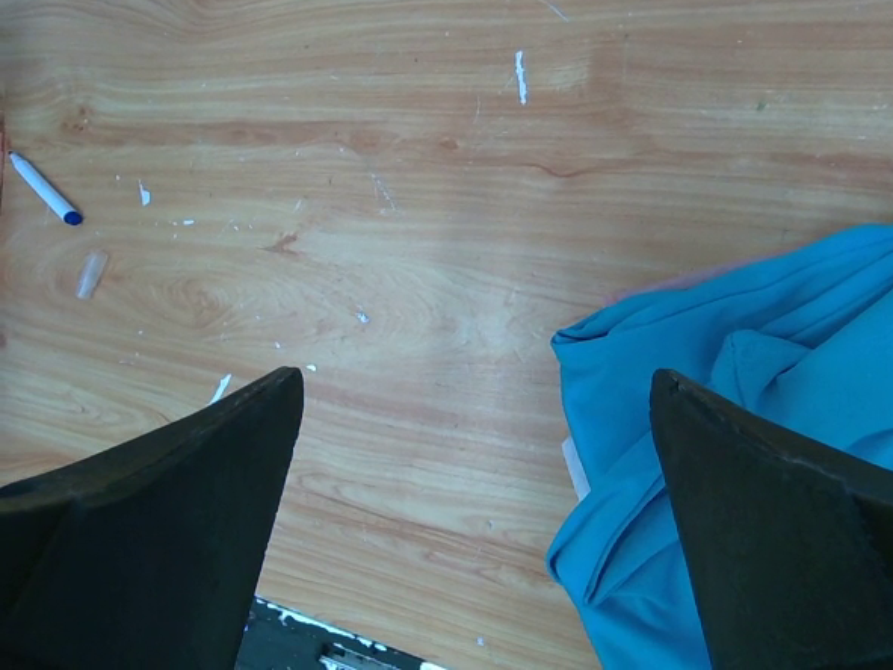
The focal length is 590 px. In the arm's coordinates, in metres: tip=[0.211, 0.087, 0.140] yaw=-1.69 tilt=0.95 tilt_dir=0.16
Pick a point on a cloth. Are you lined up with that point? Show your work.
Cloth: pixel (834, 338)
Going straight down, the gripper lands at: (546, 358)
Error right in the image ~ 0.102 m
Error up in the image ~ 0.010 m
Image right, in the arm's axes = (cos(yaw), sin(yaw)) = (cos(-1.69), sin(-1.69)) = (-0.119, -0.993)
Image up, in the arm's axes = (-sin(yaw), cos(yaw)) = (0.993, -0.119)
Move = error right * image right + error up * image up = 0.102 * (-0.119, -0.993) + 0.010 * (0.993, -0.119) = (-0.002, -0.102) m
New position = tip + move = (0.211, 0.087) + (-0.002, -0.102) = (0.209, -0.015) m
Length of the move = sqrt((-0.002)**2 + (-0.102)**2) = 0.102 m
Lined up (within 0.02 m)? 0.102 >= 0.02, so no
